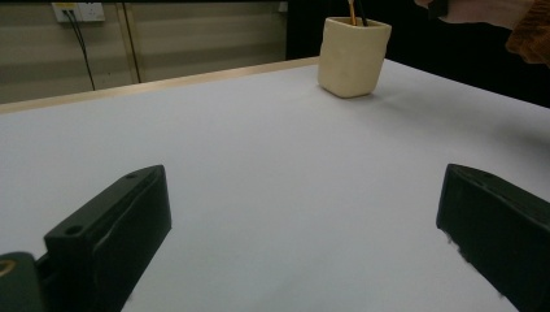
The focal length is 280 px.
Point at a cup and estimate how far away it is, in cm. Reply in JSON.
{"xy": [354, 44], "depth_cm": 40.9}
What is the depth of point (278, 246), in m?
0.214
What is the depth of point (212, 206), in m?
0.244
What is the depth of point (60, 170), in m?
0.269
